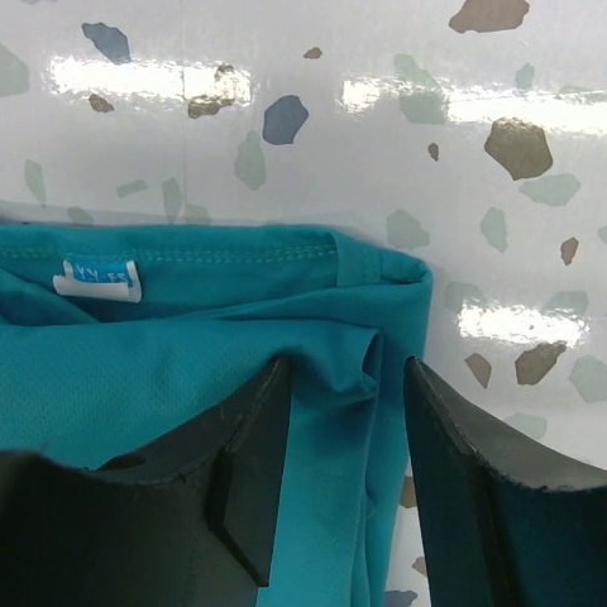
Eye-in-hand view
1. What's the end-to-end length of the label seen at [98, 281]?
about 2.9 cm
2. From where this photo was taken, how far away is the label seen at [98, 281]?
about 16.3 cm
